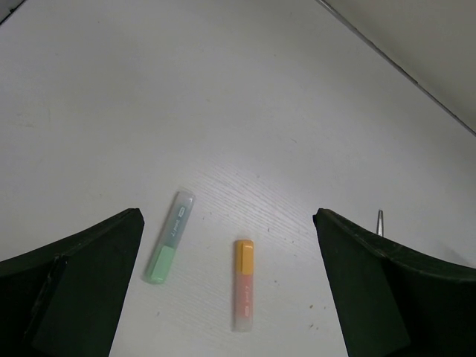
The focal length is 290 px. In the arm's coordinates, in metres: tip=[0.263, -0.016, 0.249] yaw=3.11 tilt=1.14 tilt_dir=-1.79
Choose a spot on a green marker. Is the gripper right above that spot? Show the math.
Green marker: pixel (169, 239)
Spot straight below the gripper: (168, 233)
Error right in the image ≈ 0.002 m
Error up in the image ≈ -0.009 m
Image right, in the arm's axes = (cos(yaw), sin(yaw)) = (cos(3.11), sin(3.11)) = (-1.000, 0.032)
Image up, in the arm's axes = (-sin(yaw), cos(yaw)) = (-0.032, -1.000)
Move = error right * image right + error up * image up = 0.002 * (-1.000, 0.032) + (-0.009) * (-0.032, -1.000) = (-0.002, 0.009) m
Target = tip + move = (0.263, -0.016) + (-0.002, 0.009) = (0.261, -0.007) m
Distance to move = sqrt((-0.002)^2 + 0.009^2) = 0.009 m
Lined up (within 0.02 m)? 0.009 < 0.02, so yes
